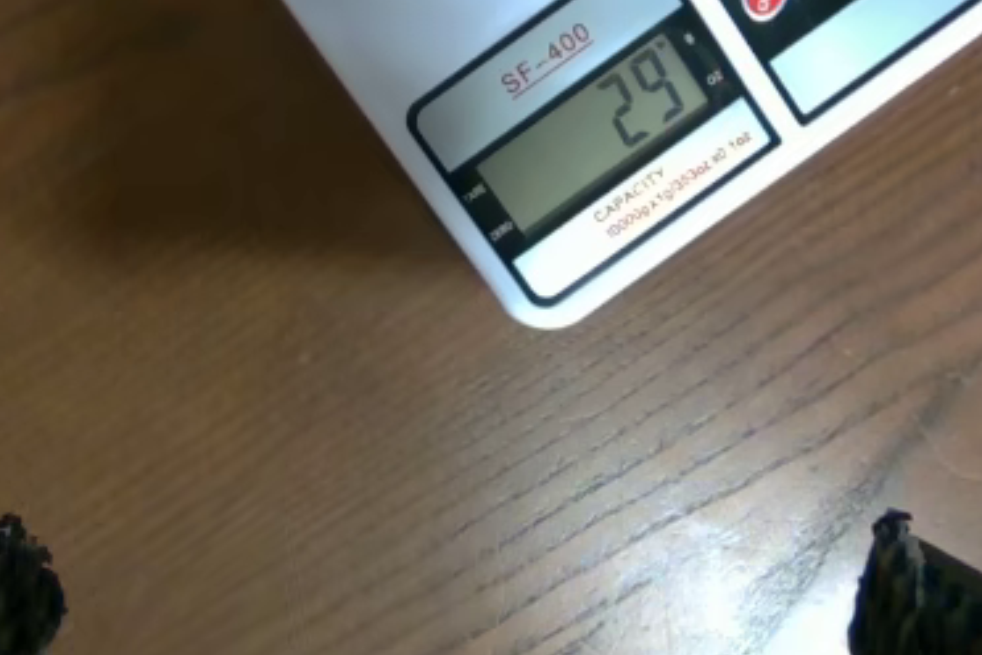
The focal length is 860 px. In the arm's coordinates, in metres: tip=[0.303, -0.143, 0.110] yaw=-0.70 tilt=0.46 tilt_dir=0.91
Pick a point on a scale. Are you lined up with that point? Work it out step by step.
Scale: pixel (666, 96)
Where the gripper would land: (465, 416)
Offset right in the picture ≈ 0.046 m
Offset up in the picture ≈ 0.076 m
Picture right, in the arm's axes = (cos(yaw), sin(yaw)) = (cos(-0.70), sin(-0.70)) = (0.765, -0.644)
Picture up, in the arm's axes = (-sin(yaw), cos(yaw)) = (0.644, 0.765)
Move = offset right * picture right + offset up * picture up = 0.046 * (0.765, -0.644) + 0.076 * (0.644, 0.765) = (0.084, 0.029) m
Goal = tip + move = (0.303, -0.143) + (0.084, 0.029) = (0.387, -0.114) m
Length of the move = sqrt(0.084^2 + 0.029^2) = 0.089 m
Lined up (within 0.02 m)? 0.089 >= 0.02, so no
